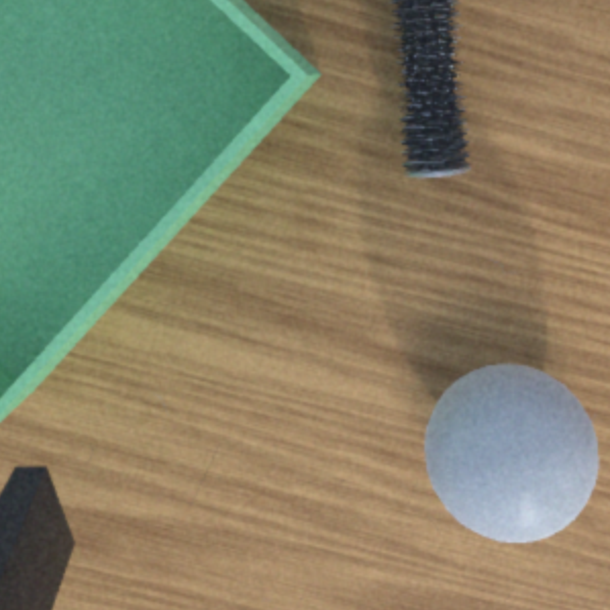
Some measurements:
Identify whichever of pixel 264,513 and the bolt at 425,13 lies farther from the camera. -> Farther: pixel 264,513
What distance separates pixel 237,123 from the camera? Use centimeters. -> Roughly 18 centimetres from the viewpoint.
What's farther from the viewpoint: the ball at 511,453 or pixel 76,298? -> Pixel 76,298 is further away.
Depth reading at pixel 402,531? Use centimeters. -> It's about 21 centimetres away.
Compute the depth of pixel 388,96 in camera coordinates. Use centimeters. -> Close to 18 centimetres.
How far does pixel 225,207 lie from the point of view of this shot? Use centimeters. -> It's roughly 19 centimetres from the lens.
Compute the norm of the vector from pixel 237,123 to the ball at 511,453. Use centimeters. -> Just about 10 centimetres.
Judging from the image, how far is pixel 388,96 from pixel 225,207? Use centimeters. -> About 5 centimetres, straight-line.
